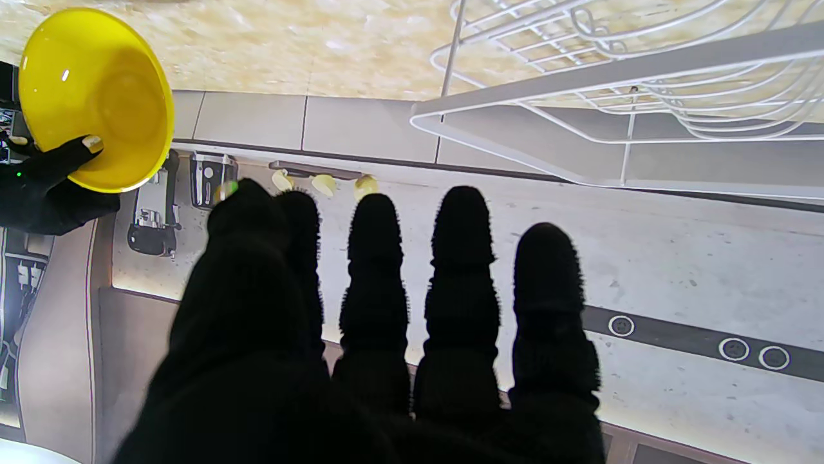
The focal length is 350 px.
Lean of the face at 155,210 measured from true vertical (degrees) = 4
